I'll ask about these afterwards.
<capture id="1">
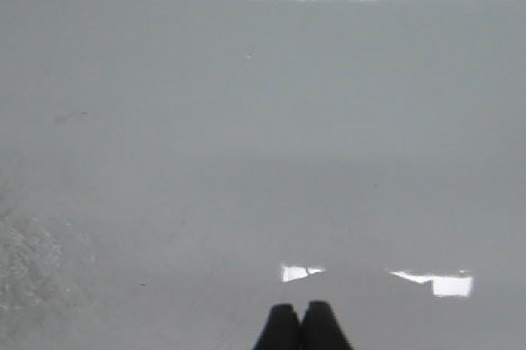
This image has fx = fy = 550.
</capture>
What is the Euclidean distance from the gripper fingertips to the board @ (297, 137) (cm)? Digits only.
19.9
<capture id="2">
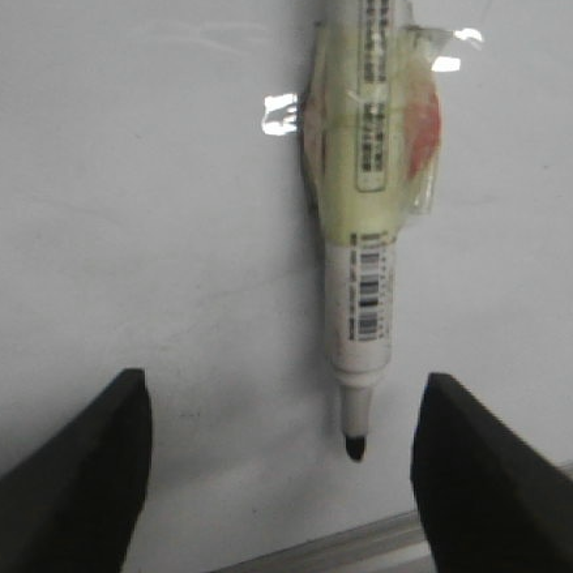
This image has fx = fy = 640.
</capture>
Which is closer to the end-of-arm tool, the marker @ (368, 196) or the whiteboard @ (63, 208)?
marker
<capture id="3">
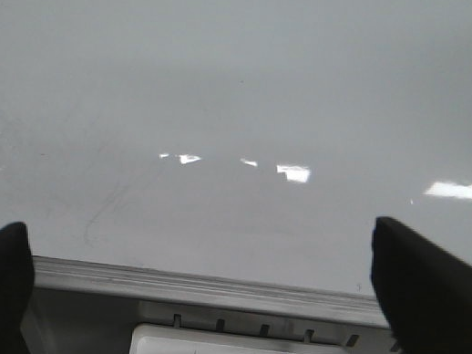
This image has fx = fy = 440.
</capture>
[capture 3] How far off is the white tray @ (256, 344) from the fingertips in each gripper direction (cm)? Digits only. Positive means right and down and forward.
[+5.0, +26.3, +22.2]
